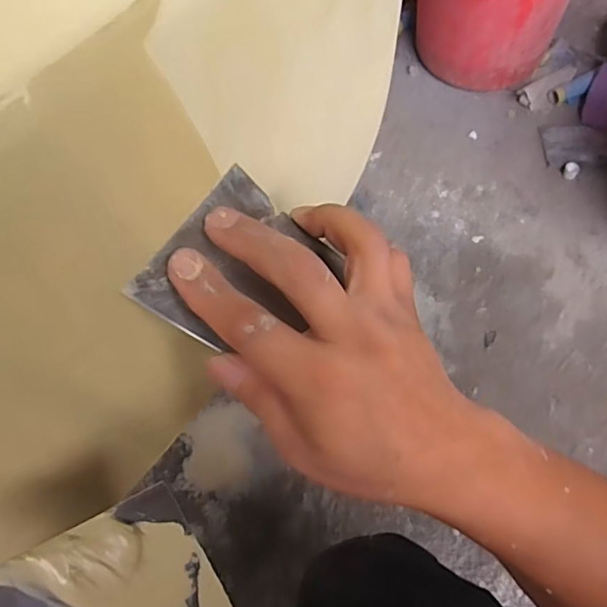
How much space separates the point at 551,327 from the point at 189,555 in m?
0.851

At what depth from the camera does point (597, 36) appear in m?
1.232

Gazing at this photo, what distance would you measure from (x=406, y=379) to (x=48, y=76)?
167mm

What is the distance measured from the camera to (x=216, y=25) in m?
0.196

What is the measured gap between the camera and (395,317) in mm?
240

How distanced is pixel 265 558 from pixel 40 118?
753mm

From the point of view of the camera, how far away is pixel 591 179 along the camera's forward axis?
1.087 meters

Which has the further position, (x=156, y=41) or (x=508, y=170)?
(x=508, y=170)

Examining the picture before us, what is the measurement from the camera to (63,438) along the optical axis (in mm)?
243

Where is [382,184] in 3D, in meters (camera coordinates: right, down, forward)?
(0.161, -0.240, 1.106)

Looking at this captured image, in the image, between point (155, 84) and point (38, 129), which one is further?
point (155, 84)

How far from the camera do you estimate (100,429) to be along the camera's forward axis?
0.268m

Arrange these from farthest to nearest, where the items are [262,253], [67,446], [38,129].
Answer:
[67,446] > [262,253] > [38,129]

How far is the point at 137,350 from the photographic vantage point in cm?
24.9

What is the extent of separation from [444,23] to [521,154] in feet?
1.008

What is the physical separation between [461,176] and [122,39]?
3.363 ft

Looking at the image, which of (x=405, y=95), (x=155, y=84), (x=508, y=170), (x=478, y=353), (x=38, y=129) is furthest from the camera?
(x=405, y=95)

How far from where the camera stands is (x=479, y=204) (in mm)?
1059

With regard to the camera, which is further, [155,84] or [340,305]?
[340,305]

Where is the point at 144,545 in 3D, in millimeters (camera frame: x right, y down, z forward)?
(-65, 99, 223)

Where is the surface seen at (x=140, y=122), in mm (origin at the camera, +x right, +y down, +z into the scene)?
(-55, -62, 189)

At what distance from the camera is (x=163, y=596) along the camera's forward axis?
0.770ft

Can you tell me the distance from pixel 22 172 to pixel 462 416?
0.633 ft
